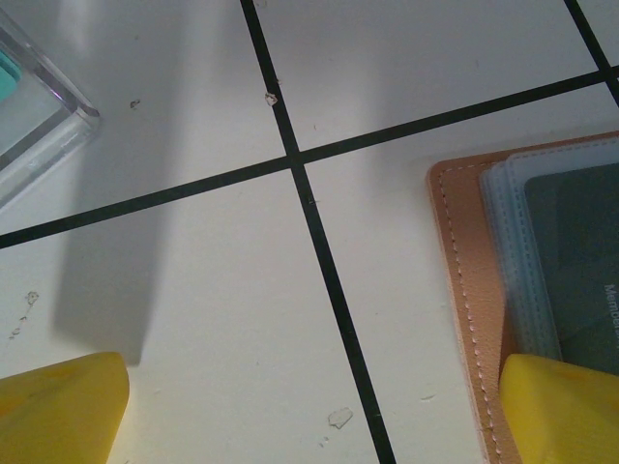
<question>What's the depth to the card holder at (462, 290)? (in cm) No need to be exact.</question>
<answer>10 centimetres</answer>
<question>Estimate depth: point (92, 72). (in cm) No need to be exact.</question>
<answer>12 centimetres</answer>
<question>Can you estimate how far point (309, 211) is from the card holder at (462, 290)? (in cm) No need to be exact.</question>
<answer>5 centimetres</answer>
<question>I'd like to know the distance between point (59, 68) and point (430, 63). (in cm) No need to be exact.</question>
<answer>11 centimetres</answer>
<question>does point (309, 211) exceed 20 centimetres in distance from the camera
Return a boolean.</question>
<answer>False</answer>
<question>What depth would a depth sensor at the camera report for point (59, 68)? (in cm) No need to be exact.</question>
<answer>12 centimetres</answer>
